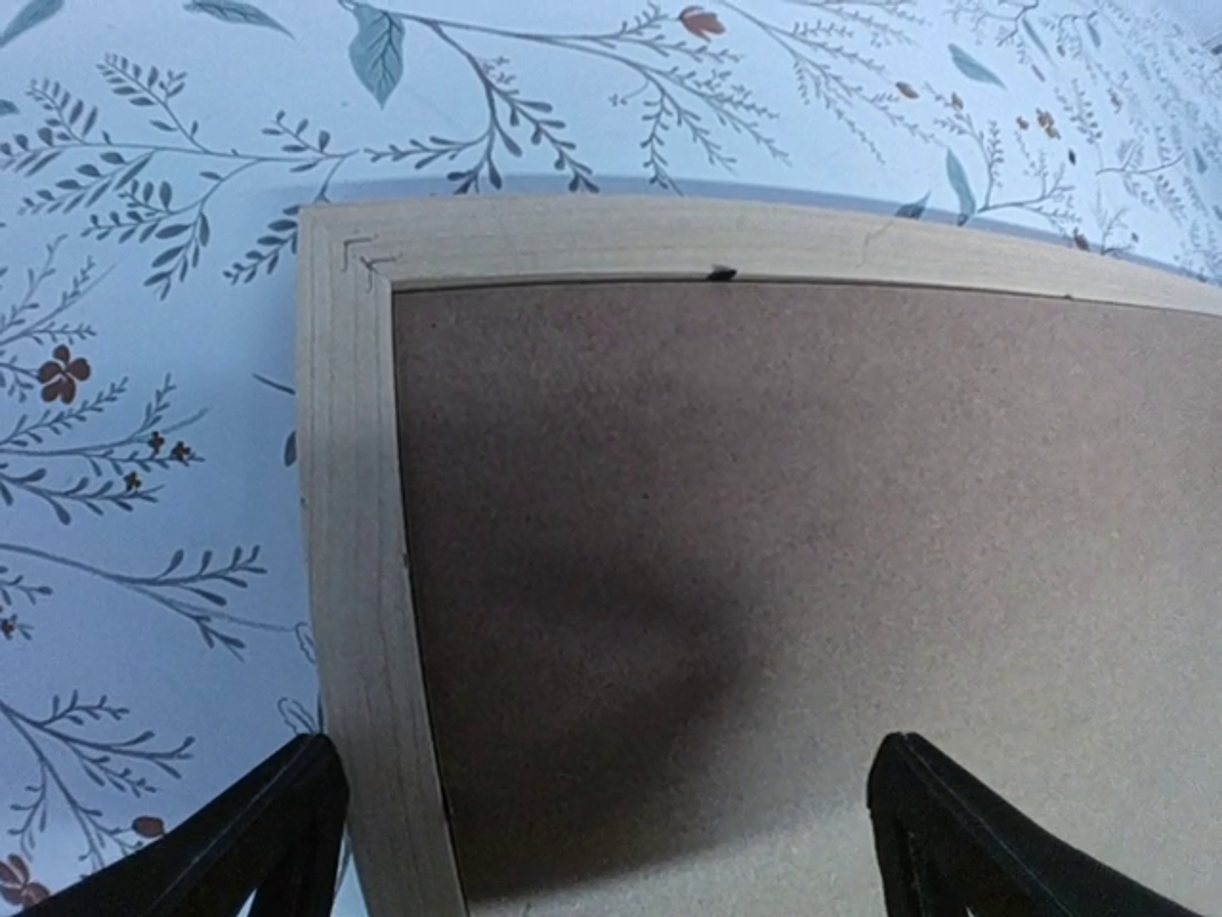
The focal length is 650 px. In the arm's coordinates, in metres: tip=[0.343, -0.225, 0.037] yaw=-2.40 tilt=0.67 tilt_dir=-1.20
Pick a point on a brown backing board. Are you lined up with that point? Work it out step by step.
Brown backing board: pixel (739, 530)
Spot straight below the gripper: (582, 749)
Gap right in the picture: about 0.031 m
Gap up in the picture: about 0.040 m
Picture right, in the arm's axes = (cos(yaw), sin(yaw)) = (cos(-2.40), sin(-2.40)) = (-0.737, -0.675)
Picture up, in the arm's axes = (-sin(yaw), cos(yaw)) = (0.675, -0.737)
Move = gap right * picture right + gap up * picture up = 0.031 * (-0.737, -0.675) + 0.040 * (0.675, -0.737) = (0.004, -0.050) m
Goal = tip + move = (0.343, -0.225) + (0.004, -0.050) = (0.347, -0.275) m
Distance to move = sqrt(0.004^2 + (-0.050)^2) = 0.050 m
Lined up (within 0.02 m)? 0.050 >= 0.02, so no
